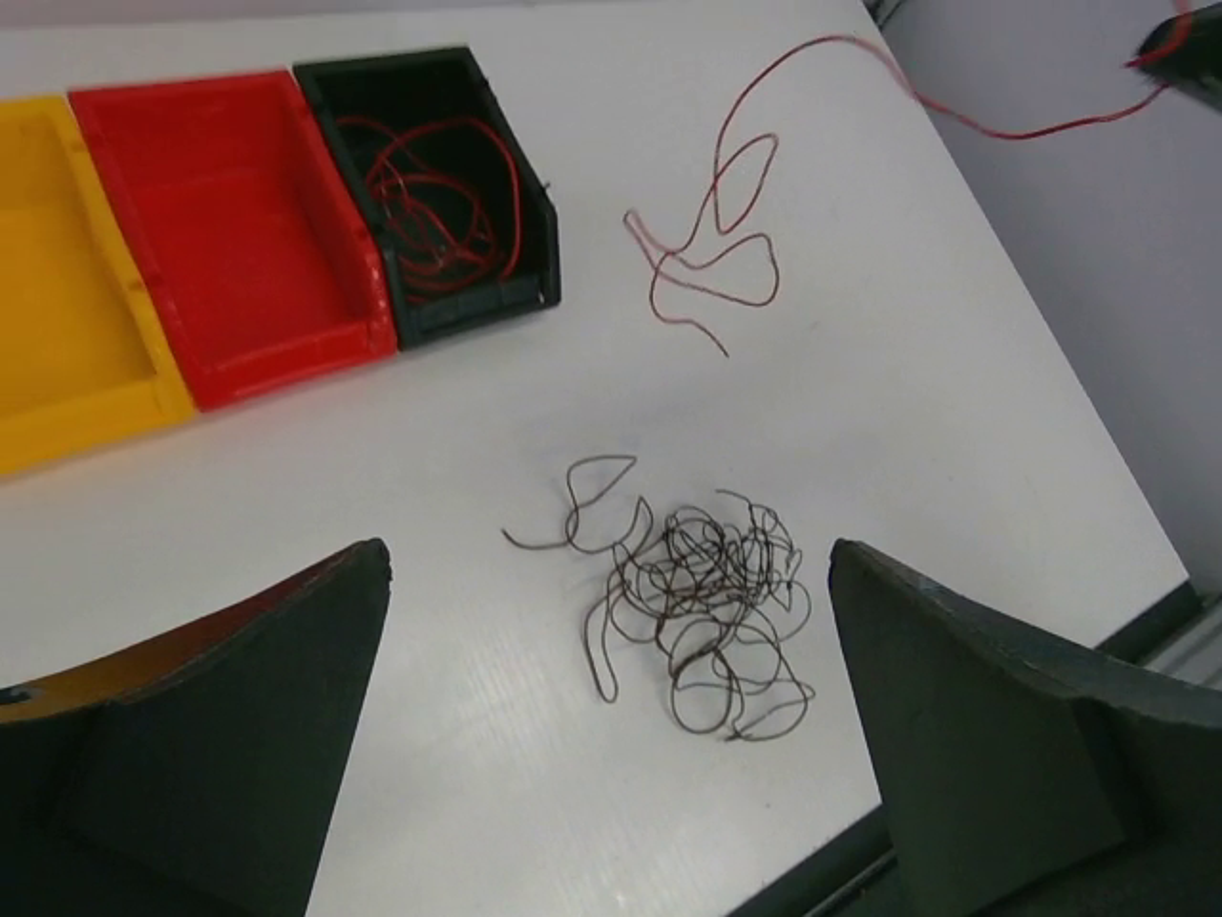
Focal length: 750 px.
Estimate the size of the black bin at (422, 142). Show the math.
True span ≈ 18.1 cm
Edge pixels: (392, 56), (494, 320)
Span in the image = √((494 - 392)² + (320 - 56)²) = 283 px
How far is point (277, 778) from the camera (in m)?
0.101
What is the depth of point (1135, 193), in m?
0.703
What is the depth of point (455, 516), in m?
0.479
